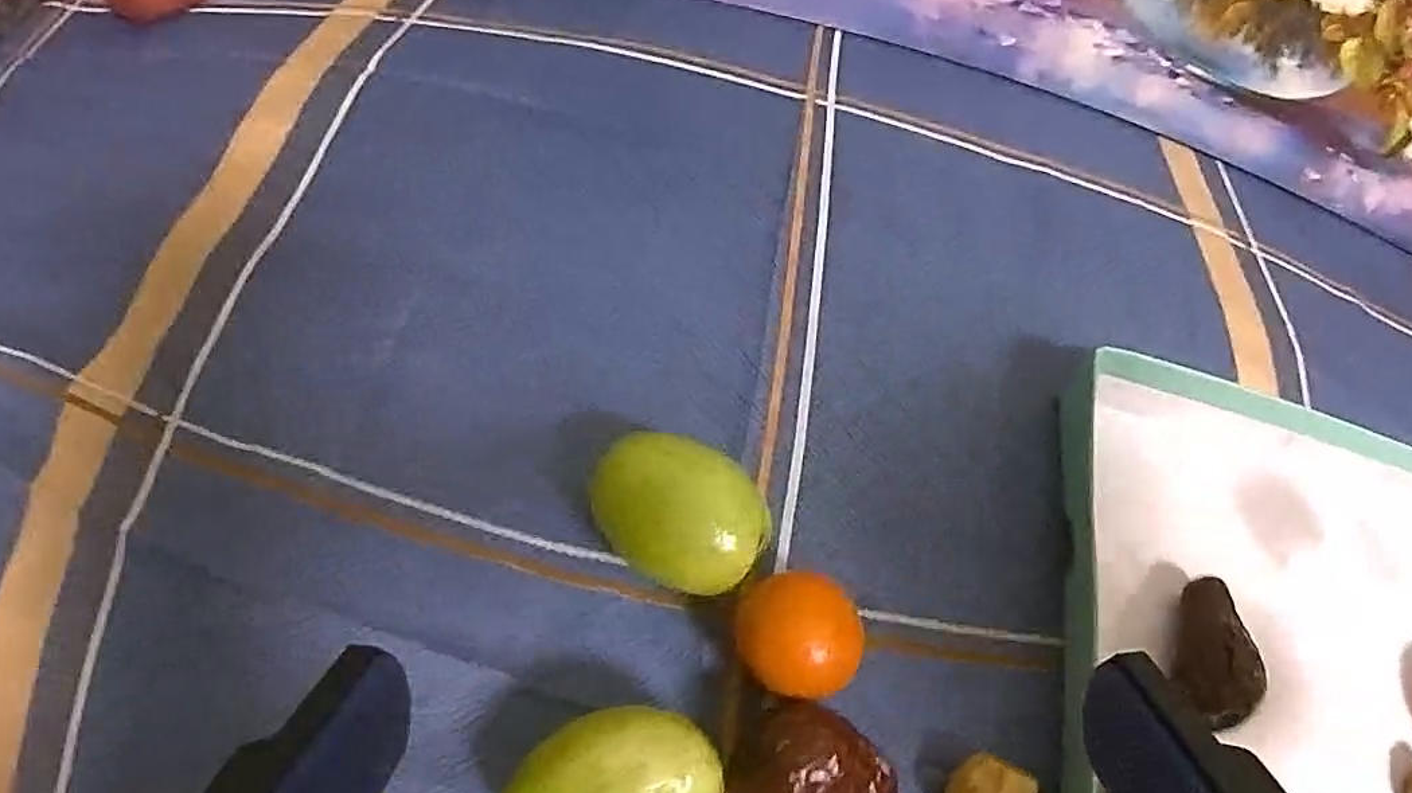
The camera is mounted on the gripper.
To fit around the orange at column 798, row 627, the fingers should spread 3.4 centimeters.
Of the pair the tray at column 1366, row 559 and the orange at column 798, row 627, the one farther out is the tray.
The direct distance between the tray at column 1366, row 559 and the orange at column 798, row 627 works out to 27.4 centimeters.
